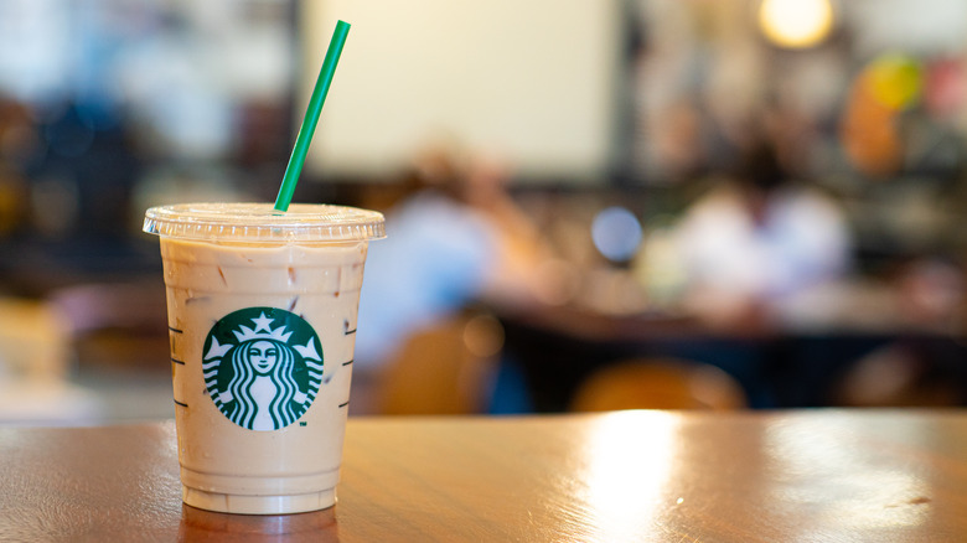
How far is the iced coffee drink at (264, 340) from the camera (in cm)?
67.8
